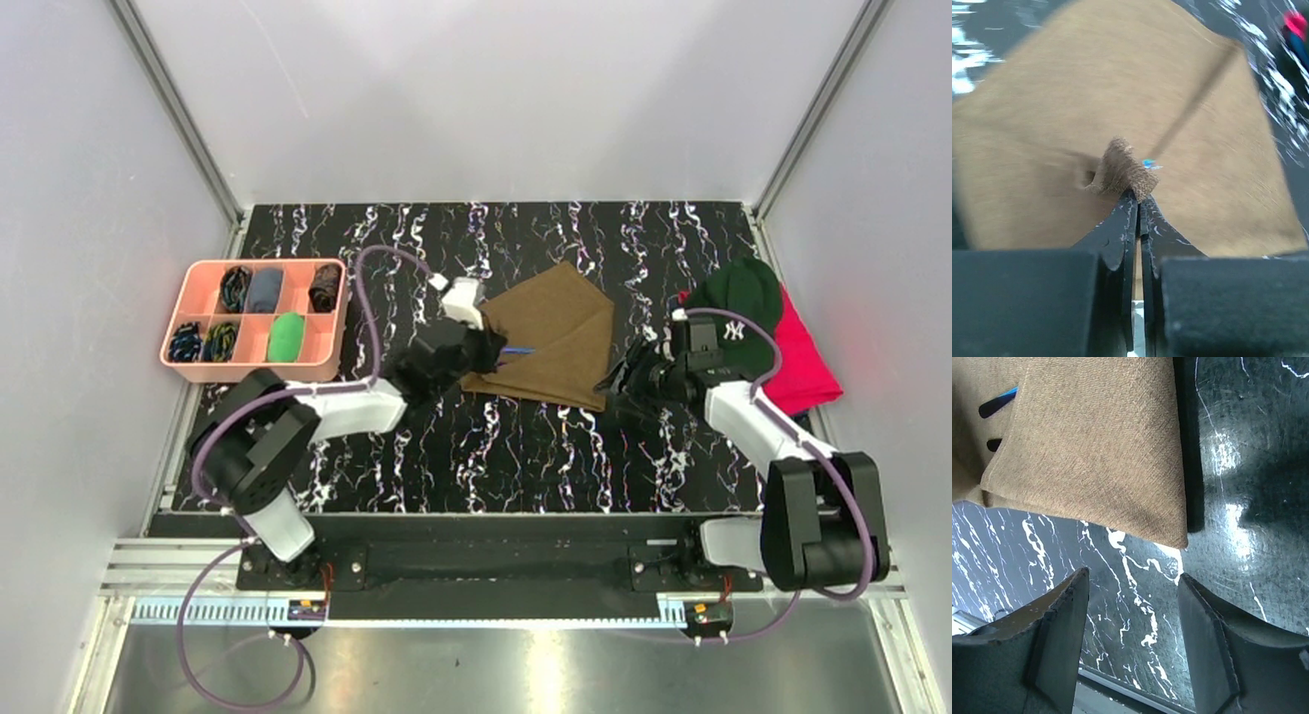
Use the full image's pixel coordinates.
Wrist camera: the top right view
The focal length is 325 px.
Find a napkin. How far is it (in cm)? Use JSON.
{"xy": [1128, 74], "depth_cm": 30.5}
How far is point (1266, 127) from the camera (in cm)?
32.3
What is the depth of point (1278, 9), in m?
0.454
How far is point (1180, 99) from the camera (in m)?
0.320
